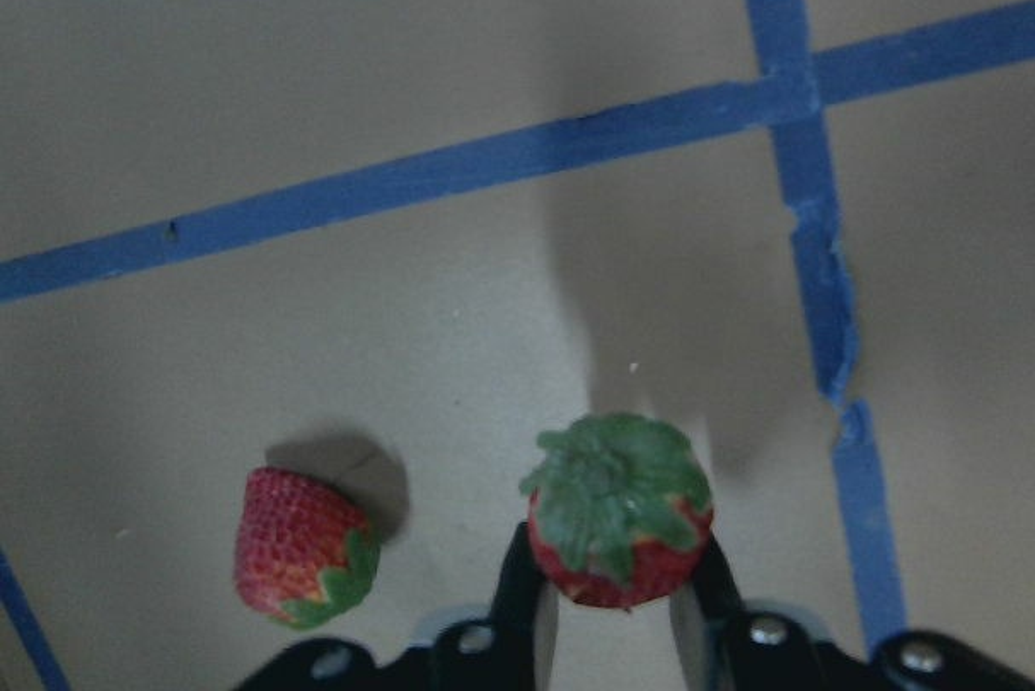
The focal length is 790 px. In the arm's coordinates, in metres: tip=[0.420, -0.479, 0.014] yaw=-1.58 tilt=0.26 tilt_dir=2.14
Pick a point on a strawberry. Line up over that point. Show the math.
Strawberry: at (618, 514)
Going straight down, the gripper lands at: (620, 519)
Gap right in the image ≈ 0.005 m
Gap up in the image ≈ 0.025 m
Image right, in the arm's axes = (cos(yaw), sin(yaw)) = (cos(-1.58), sin(-1.58)) = (-0.009, -1.000)
Image up, in the arm's axes = (-sin(yaw), cos(yaw)) = (1.000, -0.009)
Move = gap right × image right + gap up × image up = 0.005 × (-0.009, -1.000) + 0.025 × (1.000, -0.009) = (0.025, -0.005) m
Goal = tip + move = (0.420, -0.479) + (0.025, -0.005) = (0.445, -0.484) m
Length of the move = √(0.025² + (-0.005)²) = 0.025 m
Lined up already (within 0.02 m)? 0.025 ≥ 0.02, so no
